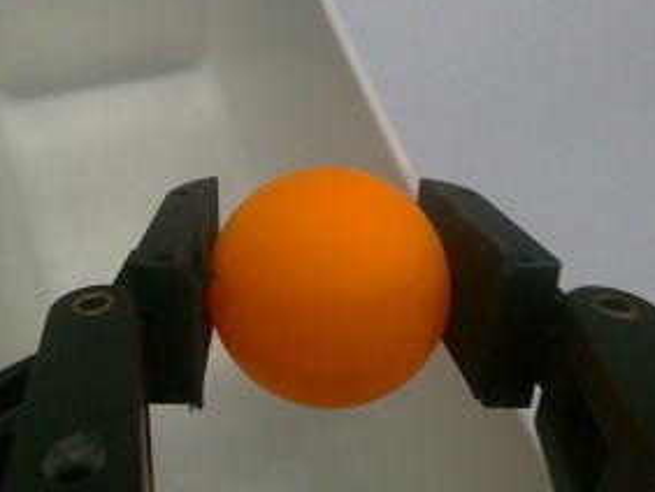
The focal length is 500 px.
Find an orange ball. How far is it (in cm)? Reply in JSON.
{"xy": [330, 291], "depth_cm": 7.9}
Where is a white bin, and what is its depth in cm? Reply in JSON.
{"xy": [101, 80], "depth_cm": 20.5}
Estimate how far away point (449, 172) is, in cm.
23.1
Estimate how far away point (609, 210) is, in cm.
23.9
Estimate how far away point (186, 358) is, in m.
0.079
